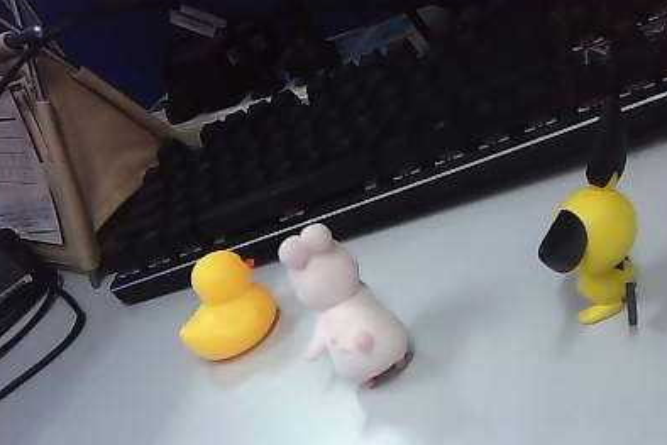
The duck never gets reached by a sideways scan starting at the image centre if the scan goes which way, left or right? Right
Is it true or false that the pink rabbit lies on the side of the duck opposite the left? True
